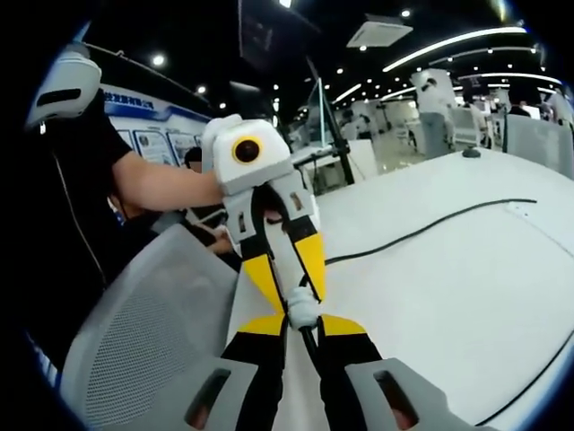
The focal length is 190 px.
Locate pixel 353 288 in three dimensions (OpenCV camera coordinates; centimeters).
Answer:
(8.3, 9.2, 24.5)

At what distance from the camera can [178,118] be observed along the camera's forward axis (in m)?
2.359

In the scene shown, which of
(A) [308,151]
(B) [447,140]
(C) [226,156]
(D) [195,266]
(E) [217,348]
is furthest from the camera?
(B) [447,140]

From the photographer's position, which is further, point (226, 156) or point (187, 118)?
point (187, 118)

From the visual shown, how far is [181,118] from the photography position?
246.0 cm

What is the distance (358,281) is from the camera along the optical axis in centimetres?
25.3

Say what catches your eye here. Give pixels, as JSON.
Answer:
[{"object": "black cable", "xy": [311, 342]}]

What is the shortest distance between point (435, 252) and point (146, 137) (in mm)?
2693

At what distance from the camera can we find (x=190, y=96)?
2.520 m

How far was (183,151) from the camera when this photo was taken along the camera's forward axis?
2.453 meters

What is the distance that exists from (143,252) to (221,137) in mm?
245

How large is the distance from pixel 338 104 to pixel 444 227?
18.234ft

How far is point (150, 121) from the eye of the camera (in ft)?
5.519

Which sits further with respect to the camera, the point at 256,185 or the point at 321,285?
the point at 256,185

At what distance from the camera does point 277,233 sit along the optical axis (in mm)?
499

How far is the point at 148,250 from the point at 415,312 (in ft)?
1.316

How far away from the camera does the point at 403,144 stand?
3.974 meters

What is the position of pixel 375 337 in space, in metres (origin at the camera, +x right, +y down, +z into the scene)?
(0.088, 0.124, 0.166)
